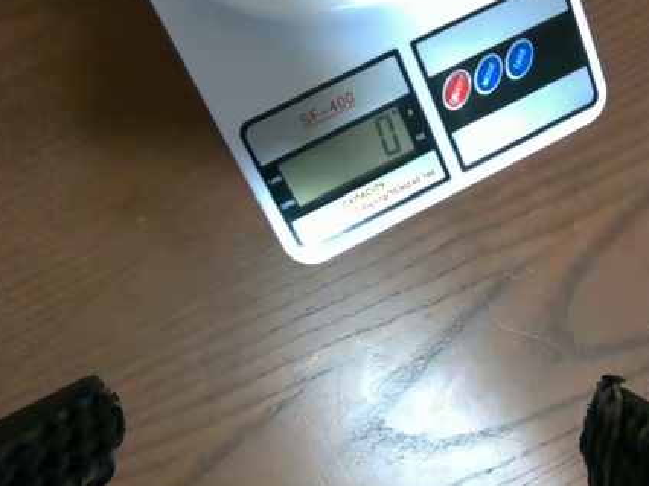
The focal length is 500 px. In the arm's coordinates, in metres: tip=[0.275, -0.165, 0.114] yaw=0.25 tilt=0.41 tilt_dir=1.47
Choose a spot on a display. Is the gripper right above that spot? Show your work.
Display: pixel (374, 145)
Spot straight below the gripper: (315, 298)
Error right in the picture ≈ 0.021 m
Error up in the picture ≈ 0.064 m
Picture right, in the arm's axes = (cos(yaw), sin(yaw)) = (cos(0.25), sin(0.25)) = (0.969, 0.247)
Picture up, in the arm's axes = (-sin(yaw), cos(yaw)) = (-0.247, 0.969)
Move = error right * picture right + error up * picture up = 0.021 * (0.969, 0.247) + 0.064 * (-0.247, 0.969) = (0.005, 0.067) m
New position = tip + move = (0.275, -0.165) + (0.005, 0.067) = (0.280, -0.098) m
Length of the move = sqrt(0.005^2 + 0.067^2) = 0.067 m
Lined up (within 0.02 m)? 0.067 >= 0.02, so no
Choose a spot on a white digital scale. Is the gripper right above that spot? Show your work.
White digital scale: pixel (390, 76)
Spot straight below the gripper: (315, 298)
Error right in the picture ≈ 0.027 m
Error up in the picture ≈ 0.089 m
Picture right, in the arm's axes = (cos(yaw), sin(yaw)) = (cos(0.25), sin(0.25)) = (0.969, 0.247)
Picture up, in the arm's axes = (-sin(yaw), cos(yaw)) = (-0.247, 0.969)
Move = error right * picture right + error up * picture up = 0.027 * (0.969, 0.247) + 0.089 * (-0.247, 0.969) = (0.004, 0.093) m
New position = tip + move = (0.275, -0.165) + (0.004, 0.093) = (0.279, -0.072) m
Length of the move = sqrt(0.004^2 + 0.093^2) = 0.093 m
Lined up (within 0.02 m)? 0.093 >= 0.02, so no
